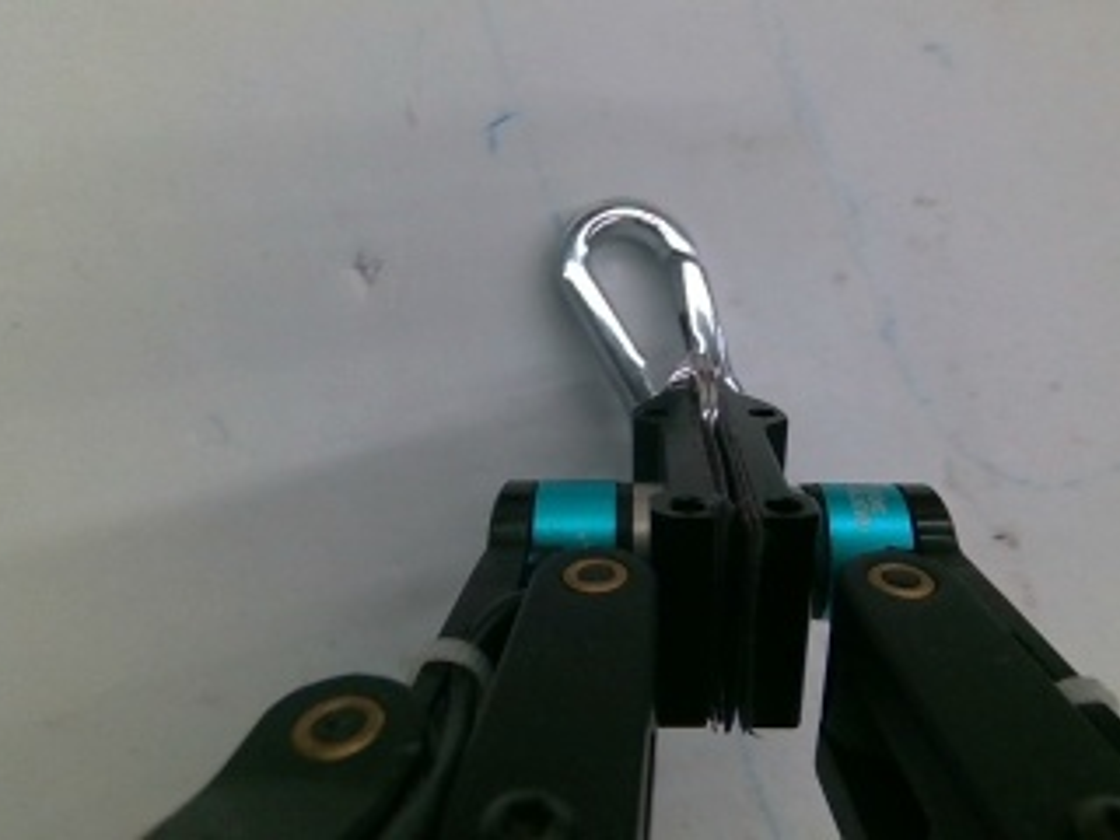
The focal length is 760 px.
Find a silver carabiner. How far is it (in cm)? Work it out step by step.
Location: (628, 218)
Opposite edges: (584, 324), (708, 287)
Span in pixels = √((708 - 584)² + (324 - 287)²) = 129 px
Real span ≈ 2.3 cm
Depth = focal length · real span / span in pixels = 760 · 2.3 / 129 = 13.6 cm
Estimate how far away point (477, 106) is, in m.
0.133
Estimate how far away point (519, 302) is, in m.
0.128
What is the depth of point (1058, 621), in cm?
14.2
